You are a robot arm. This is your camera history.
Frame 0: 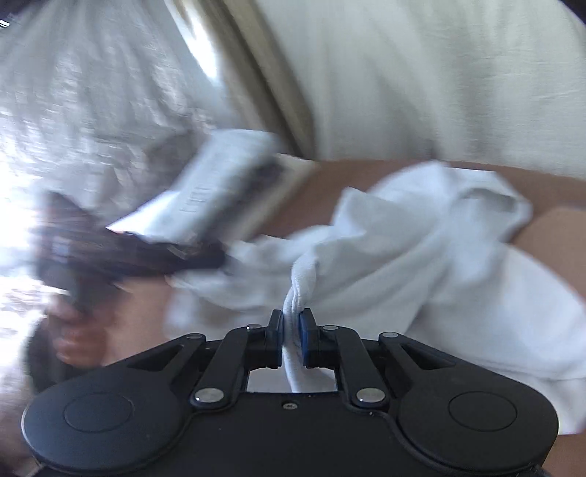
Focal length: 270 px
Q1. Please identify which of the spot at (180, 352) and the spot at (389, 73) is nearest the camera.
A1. the spot at (180, 352)

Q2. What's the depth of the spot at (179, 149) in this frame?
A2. 92.0 cm

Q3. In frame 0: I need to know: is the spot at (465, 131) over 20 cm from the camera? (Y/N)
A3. Y

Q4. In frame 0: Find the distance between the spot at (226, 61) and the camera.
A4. 79.1 cm

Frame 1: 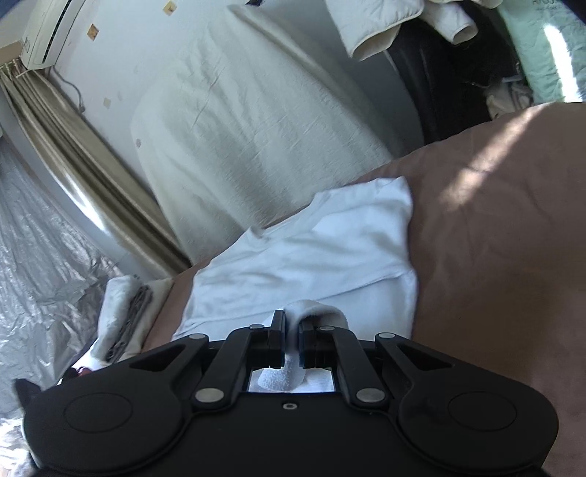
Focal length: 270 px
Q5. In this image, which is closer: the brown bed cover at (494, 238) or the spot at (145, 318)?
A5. the brown bed cover at (494, 238)

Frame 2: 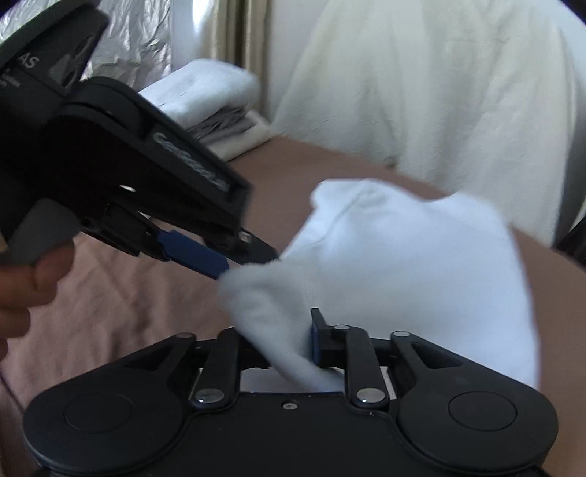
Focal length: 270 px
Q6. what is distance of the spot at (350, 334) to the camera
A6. 9.3 cm

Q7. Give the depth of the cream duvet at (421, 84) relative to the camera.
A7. 44.6 cm

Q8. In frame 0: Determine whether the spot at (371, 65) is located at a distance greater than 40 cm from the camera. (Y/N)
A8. Y

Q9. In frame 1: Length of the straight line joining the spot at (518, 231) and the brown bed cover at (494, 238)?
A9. 2.7 cm

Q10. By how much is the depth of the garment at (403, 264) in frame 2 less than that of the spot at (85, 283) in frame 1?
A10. 85.1 cm

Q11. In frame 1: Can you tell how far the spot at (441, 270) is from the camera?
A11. 23.2 cm

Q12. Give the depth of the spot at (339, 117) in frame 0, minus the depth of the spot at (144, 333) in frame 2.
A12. 52.9 cm

